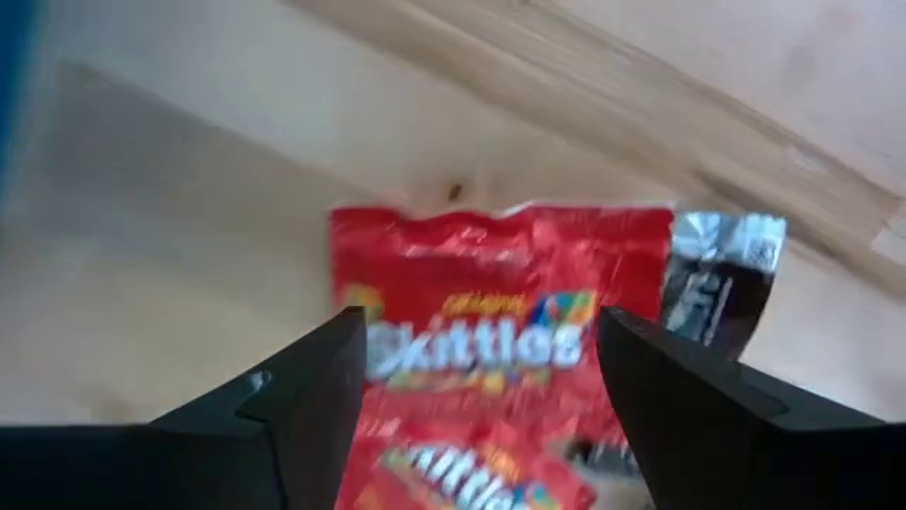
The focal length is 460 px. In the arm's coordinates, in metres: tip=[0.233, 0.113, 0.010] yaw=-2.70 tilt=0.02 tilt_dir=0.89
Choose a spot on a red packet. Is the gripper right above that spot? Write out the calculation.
Red packet: pixel (503, 340)
Where the gripper would land: (492, 306)
Gap right in the image ~ 0.004 m
Gap up in the image ~ -0.010 m
Image right, in the arm's axes = (cos(yaw), sin(yaw)) = (cos(-2.70), sin(-2.70)) = (-0.904, -0.427)
Image up, in the arm's axes = (-sin(yaw), cos(yaw)) = (0.427, -0.904)
Move = gap right * image right + gap up * image up = 0.004 * (-0.904, -0.427) + (-0.010) * (0.427, -0.904) = (-0.008, 0.007) m
Target = tip + move = (0.233, 0.113) + (-0.008, 0.007) = (0.225, 0.120) m
Distance to move = sqrt((-0.008)**2 + 0.007**2) = 0.011 m
Lined up (within 0.02 m)? 0.011 < 0.02, so yes
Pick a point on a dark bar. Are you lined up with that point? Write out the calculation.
Dark bar: pixel (722, 276)
Where the gripper would land: (492, 306)
Gap right in the image ~ 0.060 m
Gap up in the image ~ 0.008 m
Image right, in the arm's axes = (cos(yaw), sin(yaw)) = (cos(-2.70), sin(-2.70)) = (-0.904, -0.427)
Image up, in the arm's axes = (-sin(yaw), cos(yaw)) = (0.427, -0.904)
Move = gap right * image right + gap up * image up = 0.060 * (-0.904, -0.427) + 0.008 * (0.427, -0.904) = (-0.051, -0.033) m
Target = tip + move = (0.233, 0.113) + (-0.051, -0.033) = (0.182, 0.080) m
Distance to move = sqrt((-0.051)**2 + (-0.033)**2) = 0.061 m
Lined up (within 0.02 m)? 0.061 >= 0.02, so no
